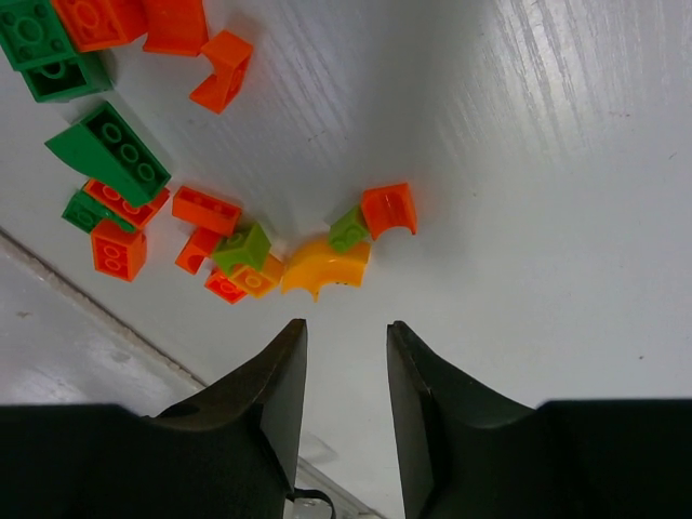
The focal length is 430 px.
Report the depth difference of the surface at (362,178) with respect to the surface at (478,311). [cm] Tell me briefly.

Just about -3.8 cm.

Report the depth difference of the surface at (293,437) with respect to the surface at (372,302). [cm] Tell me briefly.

Just about -7.5 cm.

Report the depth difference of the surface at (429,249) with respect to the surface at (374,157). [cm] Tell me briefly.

Just about 2.4 cm.

